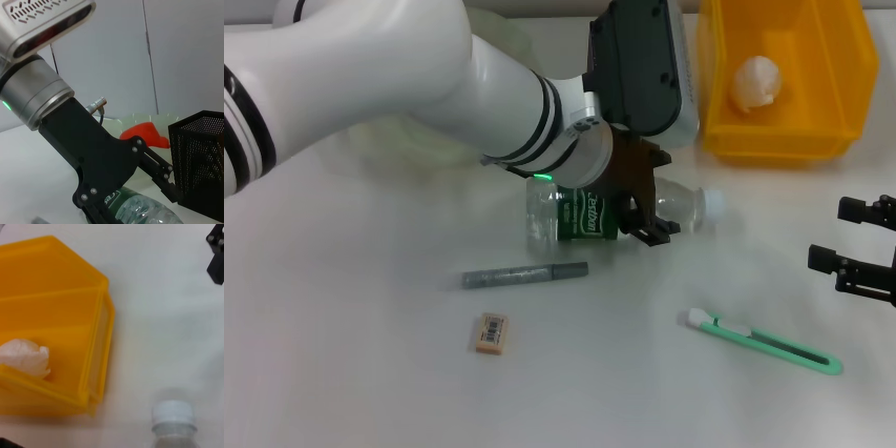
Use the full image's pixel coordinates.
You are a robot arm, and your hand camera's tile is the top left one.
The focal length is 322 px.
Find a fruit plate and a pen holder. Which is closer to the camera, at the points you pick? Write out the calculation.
Fruit plate: pixel (165, 119), depth ≈ 62.0 cm
Pen holder: pixel (209, 160), depth ≈ 35.7 cm
Depths: 35.7 < 62.0
Answer: pen holder
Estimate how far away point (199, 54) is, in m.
0.59
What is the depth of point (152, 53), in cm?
67.7
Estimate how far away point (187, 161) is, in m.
0.38
